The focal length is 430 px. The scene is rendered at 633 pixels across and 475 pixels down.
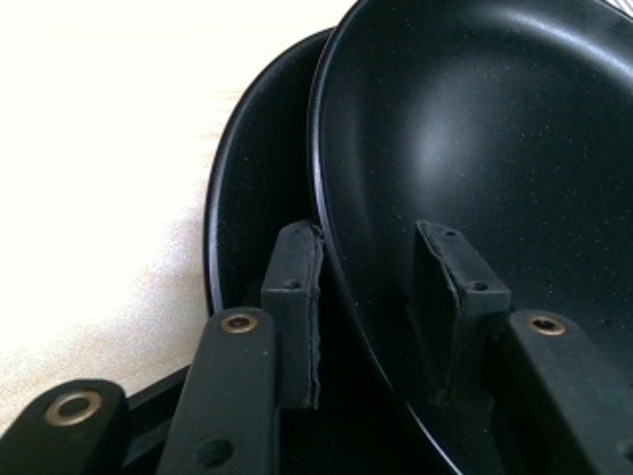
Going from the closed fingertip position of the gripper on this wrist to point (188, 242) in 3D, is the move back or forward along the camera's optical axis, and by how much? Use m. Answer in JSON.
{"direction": "forward", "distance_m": 0.022}

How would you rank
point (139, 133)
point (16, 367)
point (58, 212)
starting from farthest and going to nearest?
point (139, 133)
point (58, 212)
point (16, 367)

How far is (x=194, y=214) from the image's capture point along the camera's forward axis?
0.140 meters

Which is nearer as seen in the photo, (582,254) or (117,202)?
(117,202)

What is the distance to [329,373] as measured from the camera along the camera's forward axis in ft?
0.298

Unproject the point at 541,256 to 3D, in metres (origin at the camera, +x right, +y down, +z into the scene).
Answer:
(0.080, 0.007, 0.149)

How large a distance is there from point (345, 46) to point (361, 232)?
6.1cm

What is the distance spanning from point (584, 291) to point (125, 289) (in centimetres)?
15.1

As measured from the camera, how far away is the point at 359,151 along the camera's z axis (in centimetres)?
12.5

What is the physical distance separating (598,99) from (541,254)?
0.088 m

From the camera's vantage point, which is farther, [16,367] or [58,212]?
[58,212]

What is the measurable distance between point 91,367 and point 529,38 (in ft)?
0.672

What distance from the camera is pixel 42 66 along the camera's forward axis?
0.145m

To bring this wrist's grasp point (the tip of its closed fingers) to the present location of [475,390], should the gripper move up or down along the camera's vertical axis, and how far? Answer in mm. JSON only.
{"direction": "down", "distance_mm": 20}

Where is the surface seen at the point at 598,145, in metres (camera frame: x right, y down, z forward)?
(0.121, -0.040, 0.179)

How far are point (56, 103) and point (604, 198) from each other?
205mm

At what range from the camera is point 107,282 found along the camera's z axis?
0.396ft

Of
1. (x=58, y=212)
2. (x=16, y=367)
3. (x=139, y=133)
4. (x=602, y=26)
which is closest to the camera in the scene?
(x=16, y=367)

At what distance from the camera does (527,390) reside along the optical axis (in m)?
0.059

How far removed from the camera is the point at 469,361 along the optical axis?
0.074 meters

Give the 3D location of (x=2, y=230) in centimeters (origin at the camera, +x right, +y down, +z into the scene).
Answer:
(-8.4, -0.2, 11.7)

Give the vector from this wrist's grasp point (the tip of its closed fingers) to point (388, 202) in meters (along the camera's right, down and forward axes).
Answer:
(0.007, -0.018, 0.013)

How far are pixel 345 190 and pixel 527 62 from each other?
0.124m

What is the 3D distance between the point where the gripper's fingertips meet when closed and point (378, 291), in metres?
0.014

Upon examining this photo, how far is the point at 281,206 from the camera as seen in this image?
0.107m

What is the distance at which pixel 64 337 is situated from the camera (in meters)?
0.111
